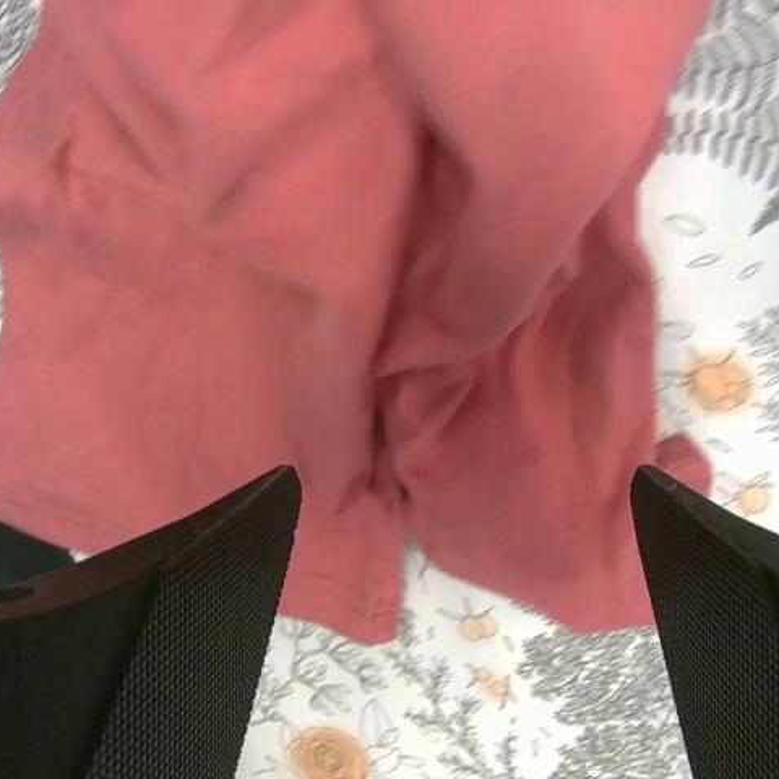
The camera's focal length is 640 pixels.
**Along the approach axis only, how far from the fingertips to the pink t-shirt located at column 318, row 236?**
56 millimetres more.

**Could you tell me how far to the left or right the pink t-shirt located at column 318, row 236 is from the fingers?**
38 millimetres to the left, more or less.

